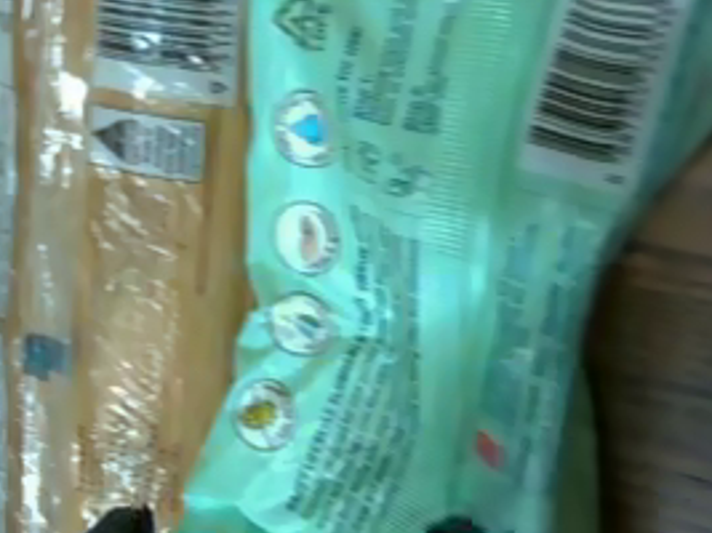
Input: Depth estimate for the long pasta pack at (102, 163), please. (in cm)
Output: That's 15.4 cm.
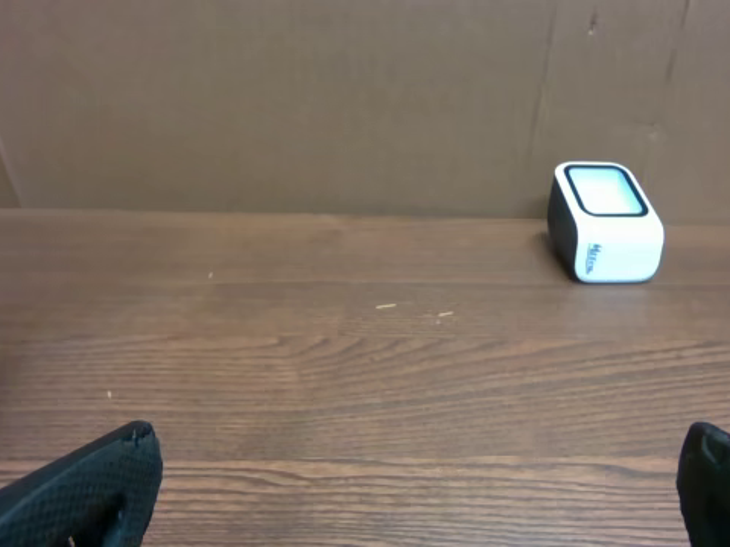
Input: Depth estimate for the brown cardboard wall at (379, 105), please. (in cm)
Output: That's 56.6 cm.
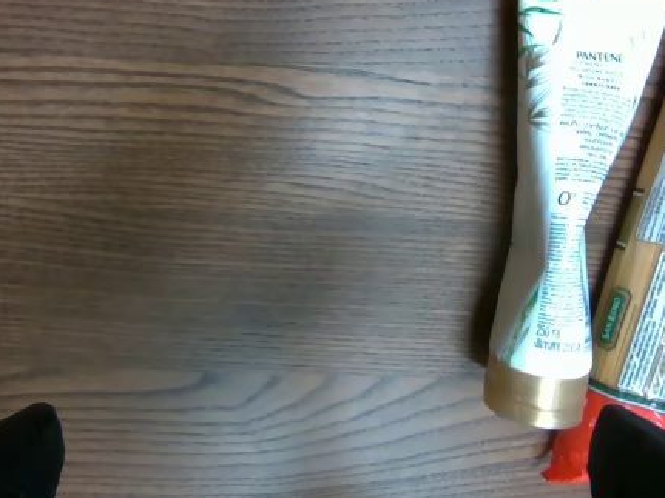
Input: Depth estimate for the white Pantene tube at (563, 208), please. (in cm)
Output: That's 21.8 cm.
